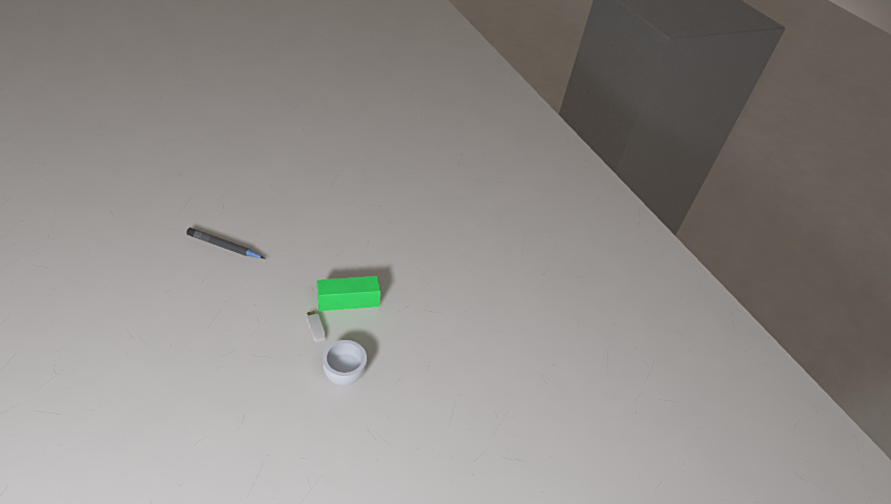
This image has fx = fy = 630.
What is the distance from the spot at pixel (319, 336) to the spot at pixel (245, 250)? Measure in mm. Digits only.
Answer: 155
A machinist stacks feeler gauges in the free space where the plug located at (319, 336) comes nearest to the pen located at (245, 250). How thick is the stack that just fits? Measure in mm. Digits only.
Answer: 96
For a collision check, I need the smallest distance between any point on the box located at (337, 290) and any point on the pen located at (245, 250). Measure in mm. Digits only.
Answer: 81
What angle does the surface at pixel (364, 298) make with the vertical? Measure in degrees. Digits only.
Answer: 1
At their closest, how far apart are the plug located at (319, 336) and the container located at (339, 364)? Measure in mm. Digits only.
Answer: 22
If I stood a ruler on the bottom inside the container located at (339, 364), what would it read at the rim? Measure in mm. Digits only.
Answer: 16
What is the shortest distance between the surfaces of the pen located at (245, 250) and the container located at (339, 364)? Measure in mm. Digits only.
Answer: 159
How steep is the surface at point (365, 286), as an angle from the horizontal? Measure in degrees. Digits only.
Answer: 0
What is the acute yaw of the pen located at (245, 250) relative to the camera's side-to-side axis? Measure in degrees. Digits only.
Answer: 19
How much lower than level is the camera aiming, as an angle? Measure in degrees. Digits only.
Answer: 44
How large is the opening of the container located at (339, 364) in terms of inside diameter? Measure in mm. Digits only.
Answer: 36
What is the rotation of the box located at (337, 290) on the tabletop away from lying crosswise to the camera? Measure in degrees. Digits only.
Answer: 12
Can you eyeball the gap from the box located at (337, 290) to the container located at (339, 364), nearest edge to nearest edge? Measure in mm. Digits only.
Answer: 59
